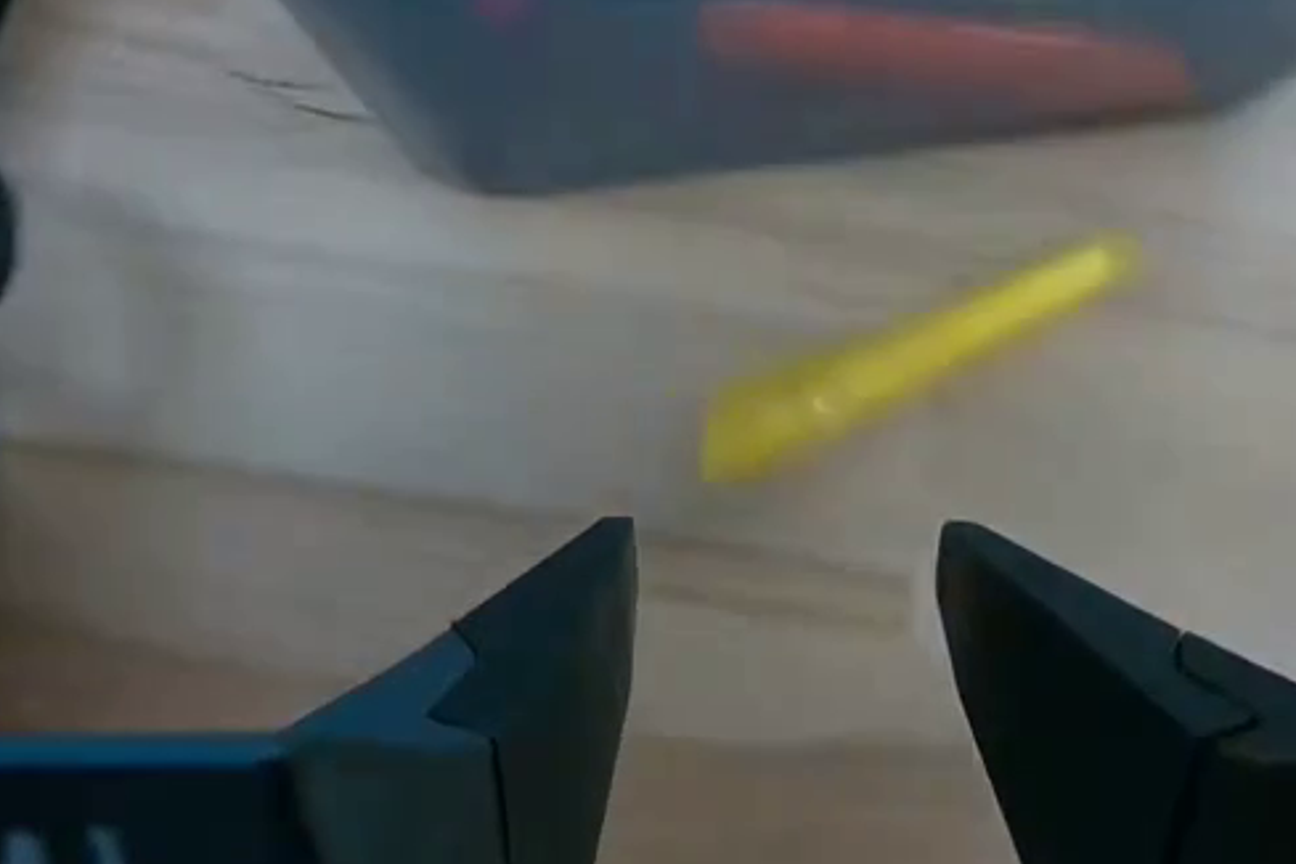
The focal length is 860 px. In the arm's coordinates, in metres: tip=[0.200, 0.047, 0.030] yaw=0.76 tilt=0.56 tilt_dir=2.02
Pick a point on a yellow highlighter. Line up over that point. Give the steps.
Yellow highlighter: at (791, 409)
Going straight down, the gripper lands at: (744, 569)
Offset right in the image ≈ 0.008 m
Offset up in the image ≈ 0.027 m
Image right, in the arm's axes = (cos(yaw), sin(yaw)) = (cos(0.76), sin(0.76)) = (0.725, 0.689)
Image up, in the arm's axes = (-sin(yaw), cos(yaw)) = (-0.689, 0.725)
Move = offset right · image right + offset up · image up = 0.008 · (0.725, 0.689) + 0.027 · (-0.689, 0.725) = (-0.013, 0.025) m
Goal = tip + move = (0.200, 0.047) + (-0.013, 0.025) = (0.187, 0.072) m
Length of the move = √((-0.013)² + 0.025²) = 0.028 m
Lined up before moving (within 0.02 m)? 0.028 ≥ 0.02, so no
